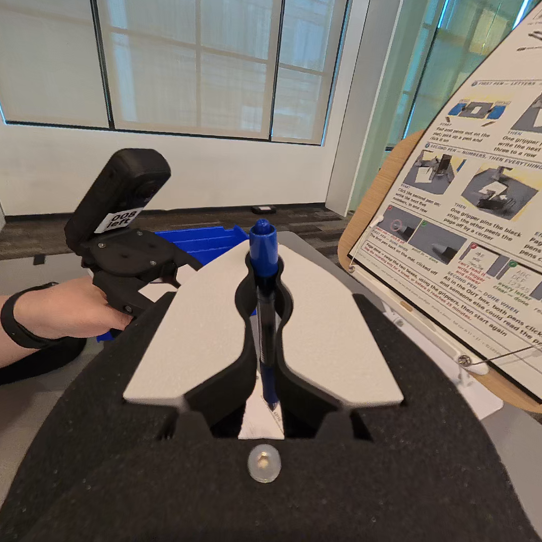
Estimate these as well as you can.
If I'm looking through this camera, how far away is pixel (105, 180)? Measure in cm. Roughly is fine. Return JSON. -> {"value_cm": 20}
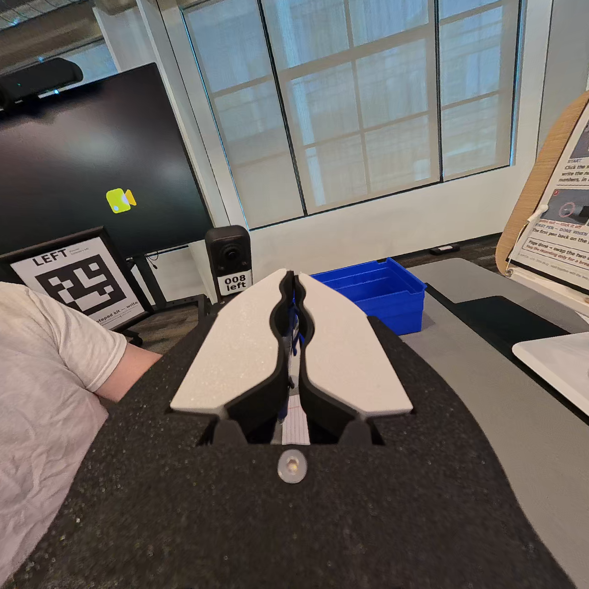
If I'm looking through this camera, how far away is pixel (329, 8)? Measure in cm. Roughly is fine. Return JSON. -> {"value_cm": 224}
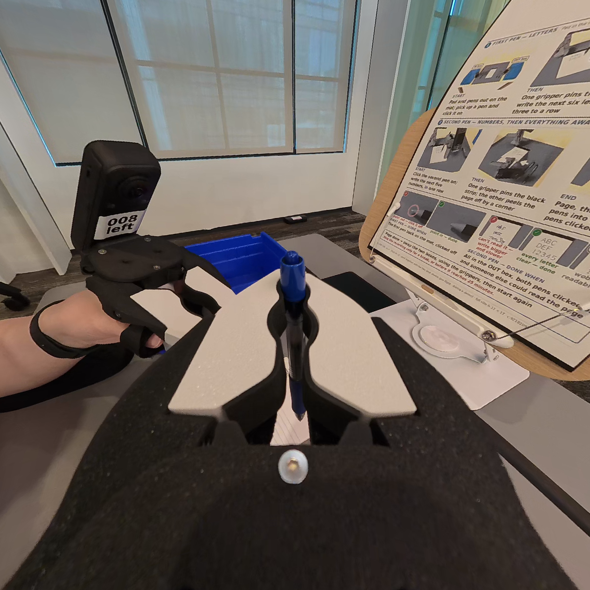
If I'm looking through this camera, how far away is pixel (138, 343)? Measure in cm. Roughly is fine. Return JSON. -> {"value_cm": 20}
